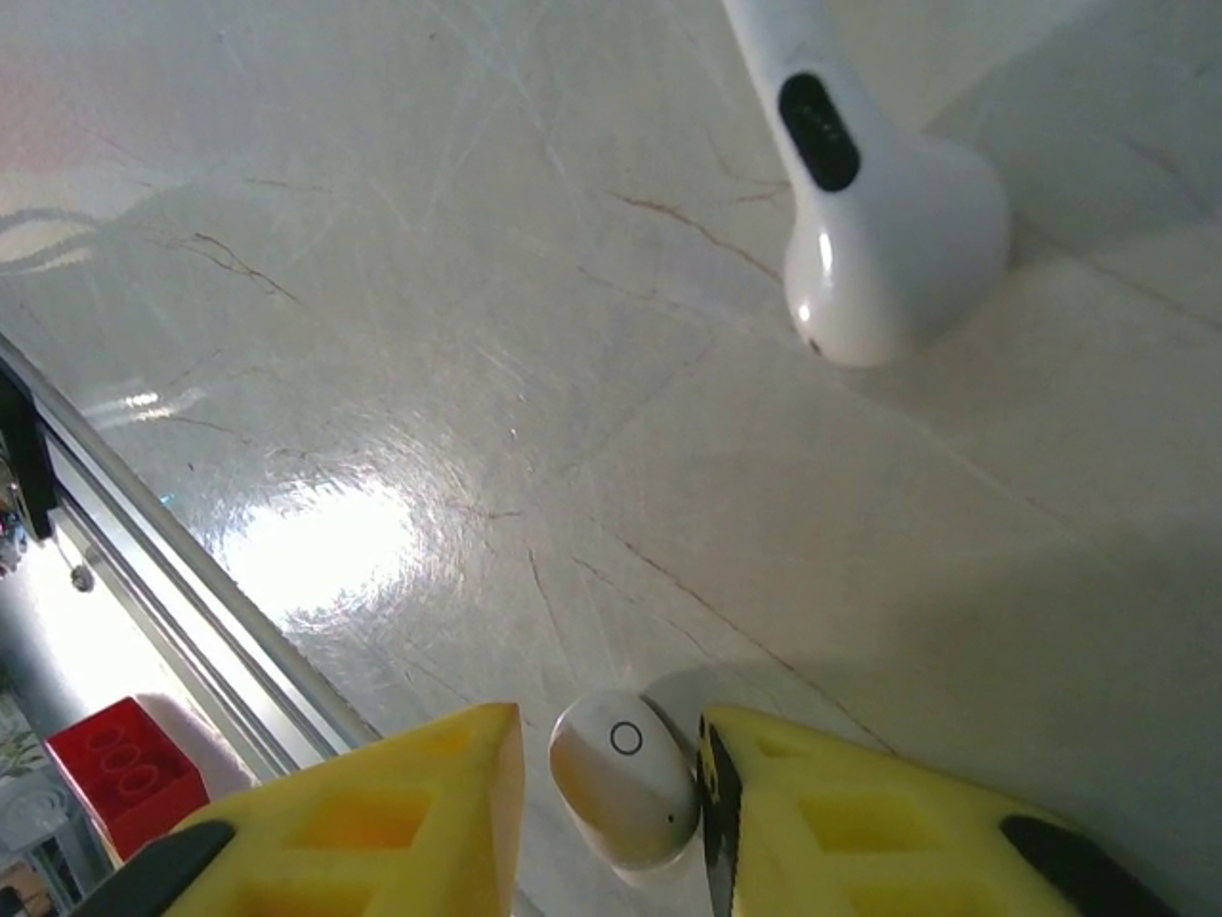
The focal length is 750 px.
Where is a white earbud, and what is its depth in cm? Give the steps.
Pixel: (625, 778)
Edge pixels: (583, 697), (666, 863)
Apparent size = √((666 − 583)² + (863 − 697)²) = 186 px
True size ≈ 2.2 cm
Distance = focal length × true size ÷ apparent size = 750 × 2.2 ÷ 186 = 8.9 cm
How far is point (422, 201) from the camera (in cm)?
9.1
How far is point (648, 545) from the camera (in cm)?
8.7
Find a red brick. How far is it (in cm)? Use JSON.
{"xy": [115, 774], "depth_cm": 28.1}
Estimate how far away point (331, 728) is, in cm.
18.1
